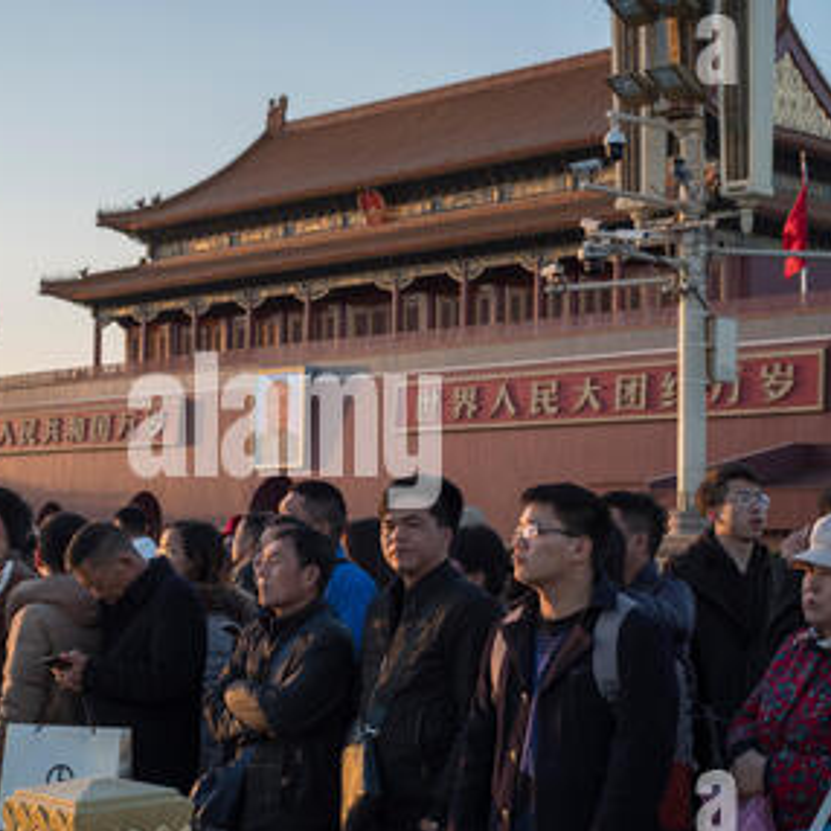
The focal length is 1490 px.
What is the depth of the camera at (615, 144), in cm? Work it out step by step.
Edges: (618, 122), (613, 163)
Physical size ≈ 38.0 cm
Apparent size = √((618 − 613)² + (163 − 122)²) = 41 px
Depth = focal length × physical size / apparent size = 1490 × 38.0 / 41 = 1381.0 cm
